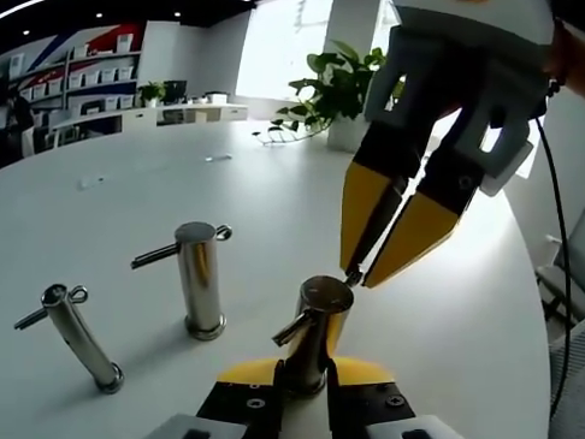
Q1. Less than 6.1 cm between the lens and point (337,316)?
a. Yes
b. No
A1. b.

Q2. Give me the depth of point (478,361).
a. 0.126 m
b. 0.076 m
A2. a.

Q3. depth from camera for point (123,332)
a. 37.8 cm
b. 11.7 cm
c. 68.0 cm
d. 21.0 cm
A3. b.

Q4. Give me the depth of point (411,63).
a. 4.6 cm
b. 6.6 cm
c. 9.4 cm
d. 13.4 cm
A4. c.

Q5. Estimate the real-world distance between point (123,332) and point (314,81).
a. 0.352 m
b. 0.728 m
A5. b.

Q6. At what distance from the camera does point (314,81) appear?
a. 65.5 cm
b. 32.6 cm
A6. a.

